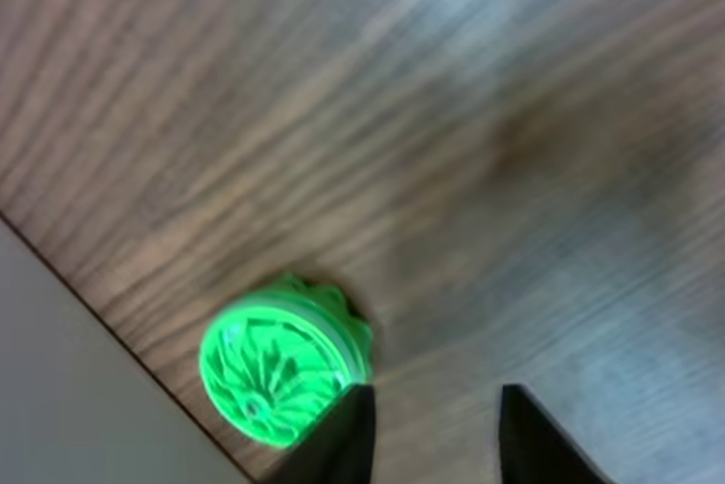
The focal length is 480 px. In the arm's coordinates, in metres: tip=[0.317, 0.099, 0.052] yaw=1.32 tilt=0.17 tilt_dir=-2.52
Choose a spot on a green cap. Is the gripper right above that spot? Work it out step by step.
Green cap: pixel (284, 354)
Where the gripper would land: (453, 290)
Gap right in the picture ≈ -0.048 m
Gap up in the picture ≈ -0.013 m
Picture right, in the arm's axes = (cos(yaw), sin(yaw)) = (cos(1.32), sin(1.32)) = (0.248, 0.969)
Picture up, in the arm's axes = (-sin(yaw), cos(yaw)) = (-0.969, 0.248)
Move = gap right * picture right + gap up * picture up = -0.048 * (0.248, 0.969) + (-0.013) * (-0.969, 0.248) = (0.001, -0.050) m
New position = tip + move = (0.317, 0.099) + (0.001, -0.050) = (0.318, 0.049) m
Length of the move = sqrt(0.001^2 + (-0.050)^2) = 0.050 m
Lined up (within 0.02 m)? 0.050 >= 0.02, so no
